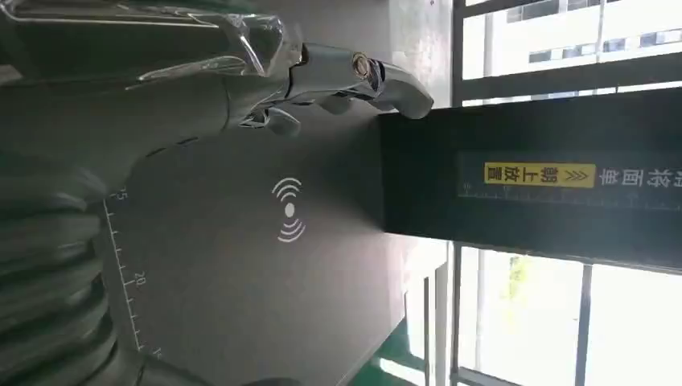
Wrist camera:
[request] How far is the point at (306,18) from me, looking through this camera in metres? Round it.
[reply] The depth of the point at (306,18) is 0.28 m.
